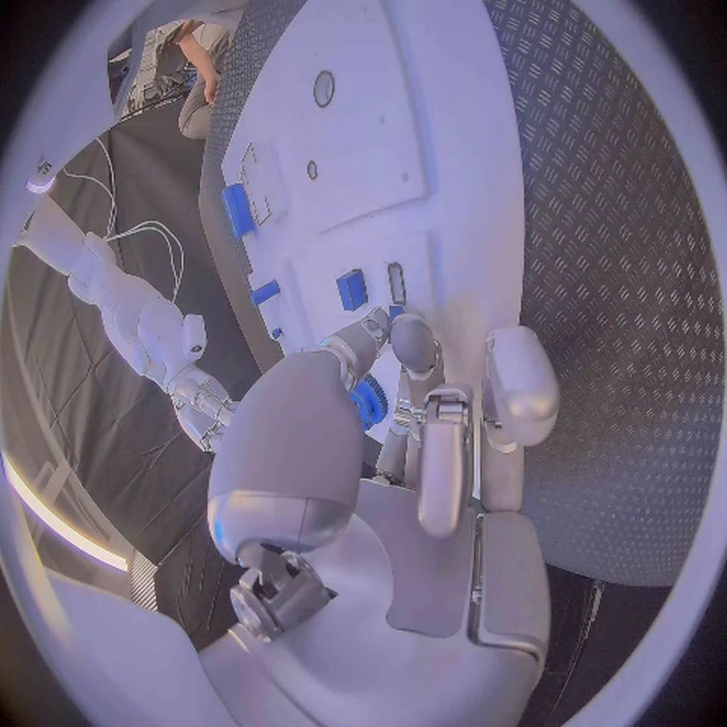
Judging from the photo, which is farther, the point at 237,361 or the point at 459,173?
the point at 237,361

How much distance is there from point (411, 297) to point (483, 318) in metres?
0.049

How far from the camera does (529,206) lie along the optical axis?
7.1 centimetres

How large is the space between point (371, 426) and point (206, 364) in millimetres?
1058

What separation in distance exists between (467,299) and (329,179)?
0.121m

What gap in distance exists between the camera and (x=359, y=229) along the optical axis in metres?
0.140

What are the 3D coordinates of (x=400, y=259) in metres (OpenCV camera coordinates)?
(0.022, -0.056, 0.126)

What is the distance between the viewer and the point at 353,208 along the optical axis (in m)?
0.128

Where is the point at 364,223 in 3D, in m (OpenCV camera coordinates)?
(-0.002, -0.083, 0.135)

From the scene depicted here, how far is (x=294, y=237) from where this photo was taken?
19.6cm

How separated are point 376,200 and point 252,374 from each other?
3.904 feet

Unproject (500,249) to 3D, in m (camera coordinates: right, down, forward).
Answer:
(0.072, -0.050, 0.089)

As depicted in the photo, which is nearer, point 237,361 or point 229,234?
point 229,234

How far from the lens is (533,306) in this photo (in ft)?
0.302

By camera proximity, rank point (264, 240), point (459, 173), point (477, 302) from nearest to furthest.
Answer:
1. point (459, 173)
2. point (477, 302)
3. point (264, 240)

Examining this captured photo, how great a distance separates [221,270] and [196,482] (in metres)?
0.919

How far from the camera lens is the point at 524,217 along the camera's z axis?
0.075 metres

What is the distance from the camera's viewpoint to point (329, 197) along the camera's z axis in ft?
0.452

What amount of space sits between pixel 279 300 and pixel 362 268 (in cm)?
16.9

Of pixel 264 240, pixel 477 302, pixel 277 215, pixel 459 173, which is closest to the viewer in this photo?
pixel 459 173

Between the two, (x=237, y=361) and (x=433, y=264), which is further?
(x=237, y=361)

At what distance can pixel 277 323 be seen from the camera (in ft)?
1.026

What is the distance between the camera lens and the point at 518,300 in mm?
95
